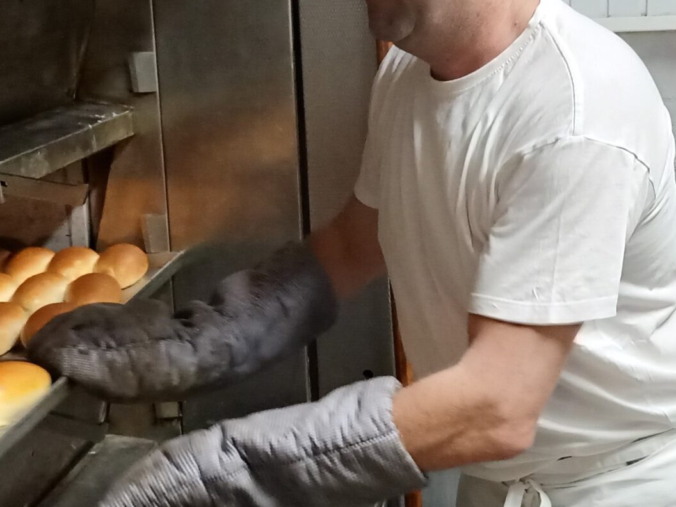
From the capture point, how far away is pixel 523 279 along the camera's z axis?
1244mm

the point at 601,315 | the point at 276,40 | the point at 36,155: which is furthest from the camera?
the point at 276,40

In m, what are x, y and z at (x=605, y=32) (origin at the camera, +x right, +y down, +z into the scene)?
(0.32, -0.27, 1.47)

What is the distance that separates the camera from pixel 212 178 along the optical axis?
195 cm

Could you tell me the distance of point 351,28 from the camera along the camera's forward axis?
1870 millimetres

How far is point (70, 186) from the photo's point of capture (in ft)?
5.17

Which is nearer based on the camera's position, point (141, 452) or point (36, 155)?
point (36, 155)

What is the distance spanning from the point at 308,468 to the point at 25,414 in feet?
1.07

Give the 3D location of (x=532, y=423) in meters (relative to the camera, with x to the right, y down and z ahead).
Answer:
(0.21, 0.18, 1.27)

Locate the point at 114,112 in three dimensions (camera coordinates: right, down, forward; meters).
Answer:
(-0.36, -0.23, 1.90)

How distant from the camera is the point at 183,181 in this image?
196 cm

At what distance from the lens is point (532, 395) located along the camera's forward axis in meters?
1.26

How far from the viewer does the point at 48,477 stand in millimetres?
1896

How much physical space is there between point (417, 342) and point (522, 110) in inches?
15.5

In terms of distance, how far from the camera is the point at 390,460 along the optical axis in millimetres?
1210

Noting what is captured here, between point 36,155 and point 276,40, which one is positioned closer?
point 36,155

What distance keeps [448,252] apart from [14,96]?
0.75 meters

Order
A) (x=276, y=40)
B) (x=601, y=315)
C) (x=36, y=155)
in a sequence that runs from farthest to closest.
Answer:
(x=276, y=40)
(x=36, y=155)
(x=601, y=315)

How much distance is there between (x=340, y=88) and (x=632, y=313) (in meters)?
0.65

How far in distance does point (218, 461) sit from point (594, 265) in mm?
441

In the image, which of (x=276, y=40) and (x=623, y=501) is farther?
(x=276, y=40)

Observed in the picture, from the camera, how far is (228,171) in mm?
1946

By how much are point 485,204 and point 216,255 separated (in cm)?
72
